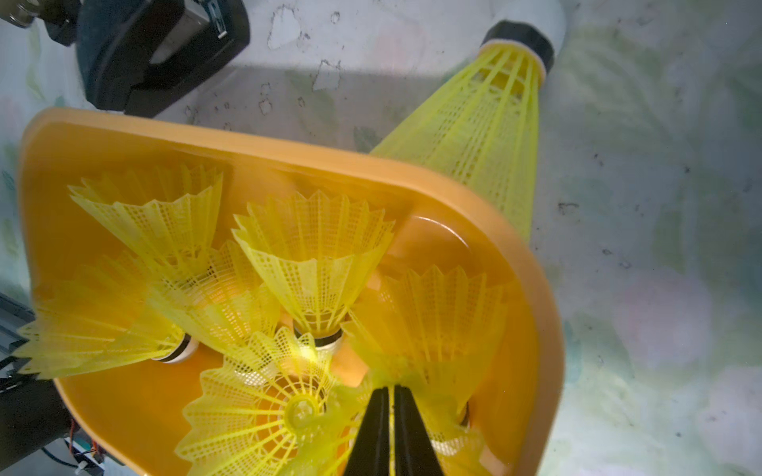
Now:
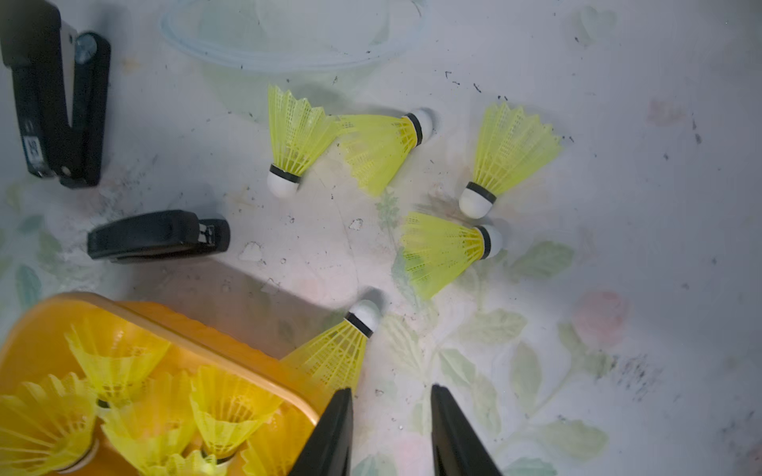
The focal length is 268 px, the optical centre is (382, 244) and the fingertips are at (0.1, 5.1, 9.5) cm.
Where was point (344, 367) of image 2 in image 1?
[511, 120]
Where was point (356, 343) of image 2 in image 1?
[524, 76]
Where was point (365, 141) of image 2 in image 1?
out of view
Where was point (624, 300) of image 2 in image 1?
out of view
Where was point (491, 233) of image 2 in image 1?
out of view
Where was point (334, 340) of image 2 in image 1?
[472, 78]
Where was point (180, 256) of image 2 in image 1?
[195, 77]
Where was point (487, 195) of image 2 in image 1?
out of view
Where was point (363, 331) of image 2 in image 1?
[535, 49]
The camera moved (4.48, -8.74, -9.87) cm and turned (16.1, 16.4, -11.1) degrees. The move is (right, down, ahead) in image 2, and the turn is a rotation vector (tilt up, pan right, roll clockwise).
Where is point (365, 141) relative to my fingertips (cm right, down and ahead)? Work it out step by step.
Same point in image 1: out of view, so can't triangulate
Depth: about 23.2 cm
Right of the camera: about -1.5 cm
Down from the camera: about -8.3 cm
Offset = (right, down, depth) - fingertips = (-1.5, -8.3, 23.2) - (0.1, 5.1, 9.5) = (-1.6, -13.4, 13.7) cm
Would the fingertips close on that exact spot? no
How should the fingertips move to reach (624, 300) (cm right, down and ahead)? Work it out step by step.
Same point in image 1: out of view, so can't triangulate
Depth: about 22.6 cm
Right of the camera: about 20.5 cm
Down from the camera: about 4.4 cm
Offset = (right, down, depth) - fingertips = (20.5, 4.4, 22.6) - (0.1, 5.1, 9.5) = (20.4, -0.7, 13.1) cm
Would the fingertips close on that exact spot? no
